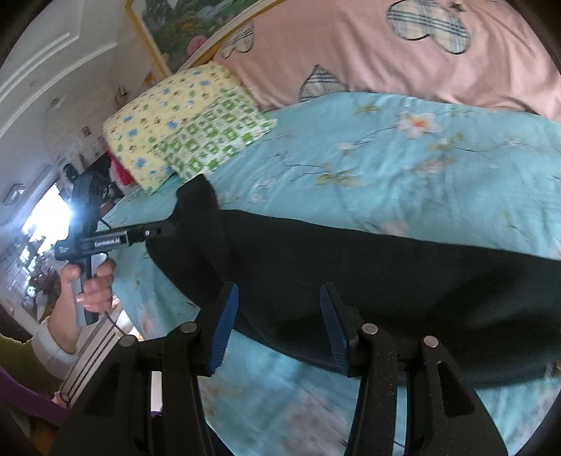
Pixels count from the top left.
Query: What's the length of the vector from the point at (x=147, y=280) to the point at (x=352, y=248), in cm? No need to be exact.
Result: 35 centimeters
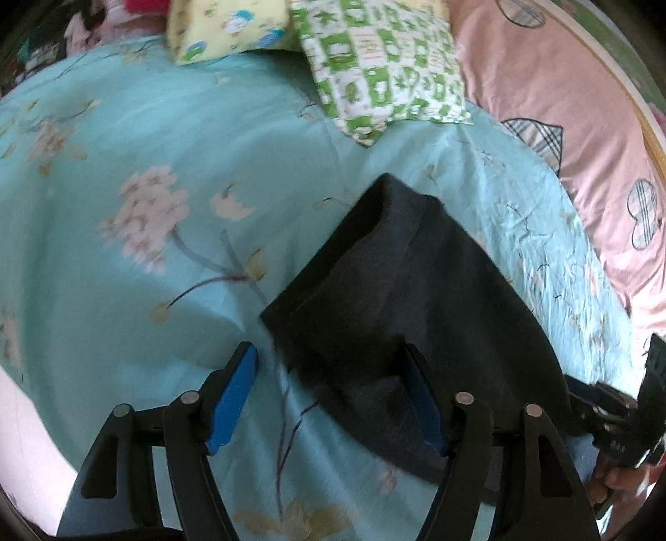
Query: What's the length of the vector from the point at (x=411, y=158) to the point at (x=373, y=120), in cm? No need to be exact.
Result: 6 centimeters
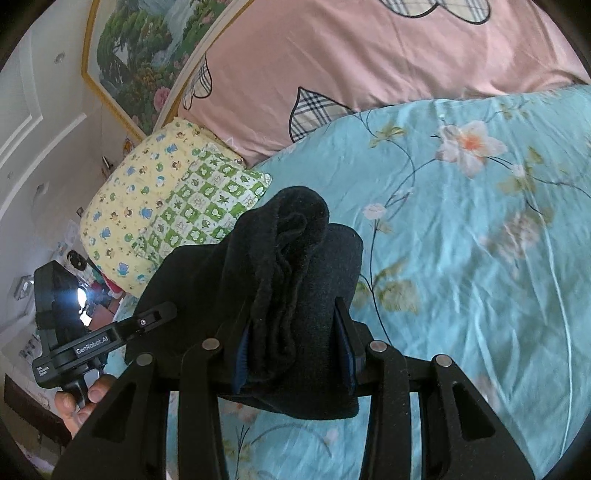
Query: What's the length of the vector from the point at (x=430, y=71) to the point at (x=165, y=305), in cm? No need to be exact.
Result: 50 centimeters
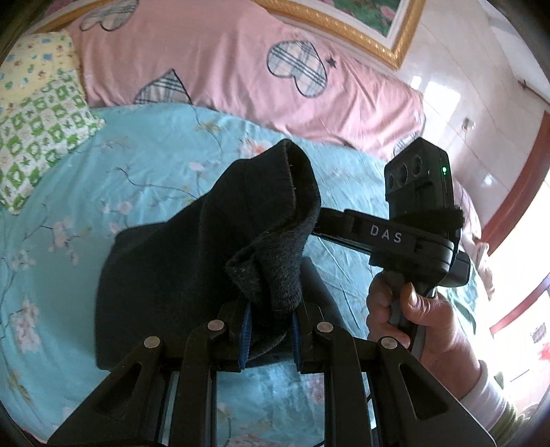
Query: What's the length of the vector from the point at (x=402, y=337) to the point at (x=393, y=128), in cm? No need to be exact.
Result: 80 centimeters
